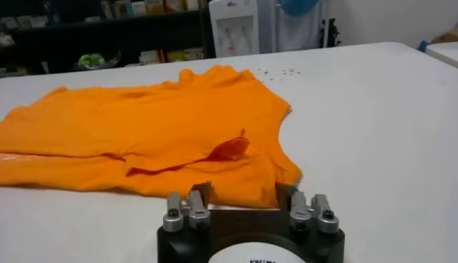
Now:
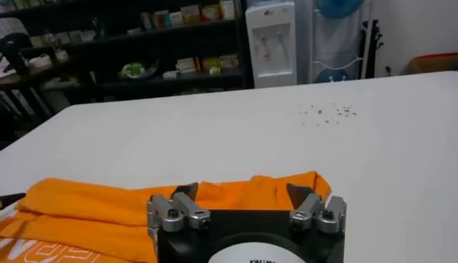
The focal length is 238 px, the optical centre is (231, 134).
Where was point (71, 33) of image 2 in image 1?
[20, 19]
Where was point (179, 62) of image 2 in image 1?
[143, 54]
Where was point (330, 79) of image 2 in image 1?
hidden
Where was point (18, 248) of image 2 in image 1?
out of view
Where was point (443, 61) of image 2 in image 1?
hidden
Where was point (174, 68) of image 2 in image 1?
[137, 60]
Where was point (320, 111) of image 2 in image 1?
[266, 72]
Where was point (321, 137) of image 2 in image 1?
hidden
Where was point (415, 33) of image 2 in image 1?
[368, 34]
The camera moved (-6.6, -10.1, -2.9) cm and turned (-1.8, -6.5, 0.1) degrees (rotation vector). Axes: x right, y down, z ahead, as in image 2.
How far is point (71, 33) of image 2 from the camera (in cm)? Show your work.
Match in image 1: (20, 19)
Lens distortion: small
With the camera's turn undone = (20, 19) rotated by (1.8, 6.5, -0.1) degrees = (61, 20)
Disparity in y = 20 - 33 = -13 px
Pixels from centre = 20 - 134 = -114 px
Depth = (focal length * move down - pixels from centre * move ahead) / disparity = (238 * (-10.1) - (-114) * (-2.9)) / (-13) = (-2403.8 - 330.6) / (-13) = -2734.4 / (-13) = 210.3 cm
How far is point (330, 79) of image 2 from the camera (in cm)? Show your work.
Match in image 1: hidden, so can't triangulate
Depth by eye ≈ 166.7 cm
